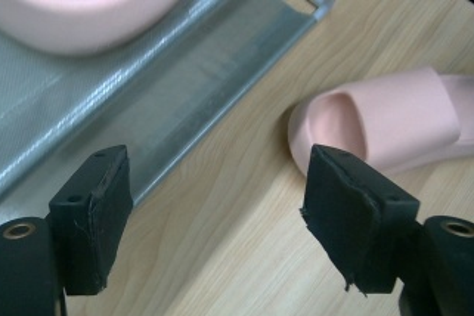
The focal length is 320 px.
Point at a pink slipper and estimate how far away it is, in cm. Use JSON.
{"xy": [412, 118], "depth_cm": 27.2}
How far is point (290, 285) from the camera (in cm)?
29.7
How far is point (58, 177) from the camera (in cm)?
30.7
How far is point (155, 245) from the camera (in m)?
0.297
